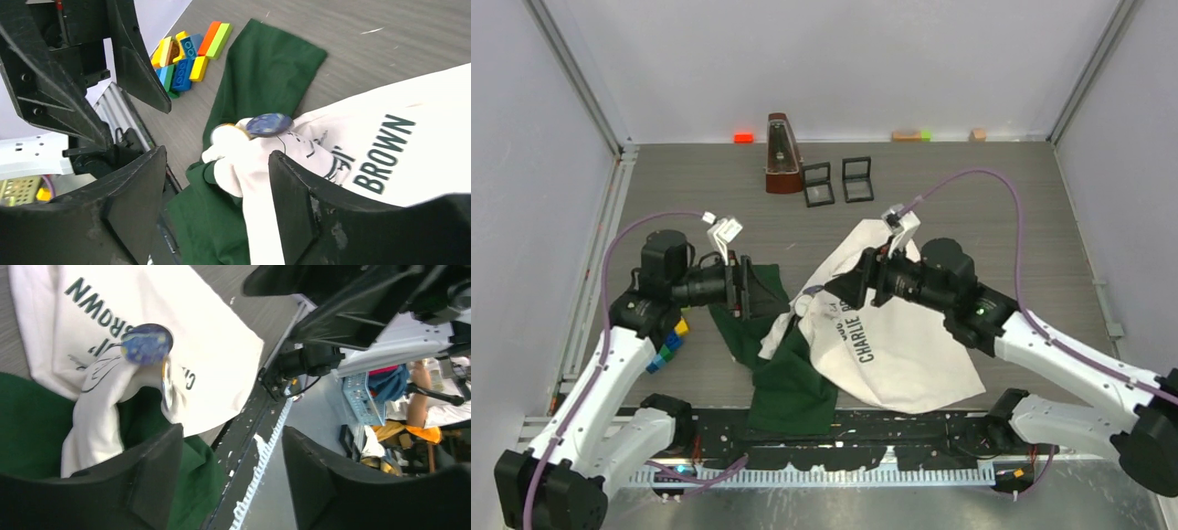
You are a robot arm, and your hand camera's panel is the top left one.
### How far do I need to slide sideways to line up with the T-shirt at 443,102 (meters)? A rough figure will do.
0.24 meters right.

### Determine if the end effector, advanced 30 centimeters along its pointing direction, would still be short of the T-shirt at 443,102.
no

